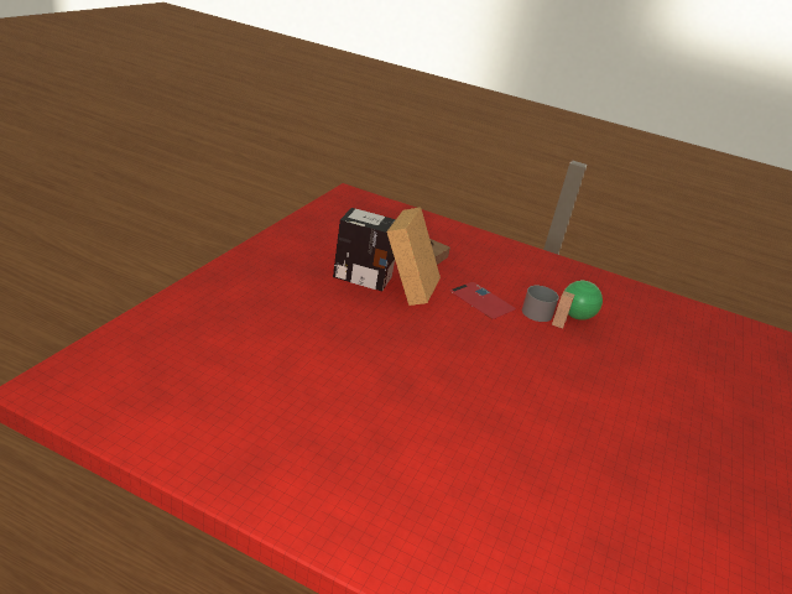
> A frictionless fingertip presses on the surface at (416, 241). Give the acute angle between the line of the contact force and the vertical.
approximately 65 deg
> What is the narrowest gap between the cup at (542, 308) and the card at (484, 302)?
approximately 0.9cm
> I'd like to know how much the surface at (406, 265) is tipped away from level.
approximately 90 deg
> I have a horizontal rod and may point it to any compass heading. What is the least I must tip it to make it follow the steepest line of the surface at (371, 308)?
approximately 0 deg
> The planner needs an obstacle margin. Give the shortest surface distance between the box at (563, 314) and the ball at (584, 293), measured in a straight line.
approximately 0.6cm
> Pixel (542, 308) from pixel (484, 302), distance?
approximately 8.4cm
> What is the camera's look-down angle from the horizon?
approximately 31 deg
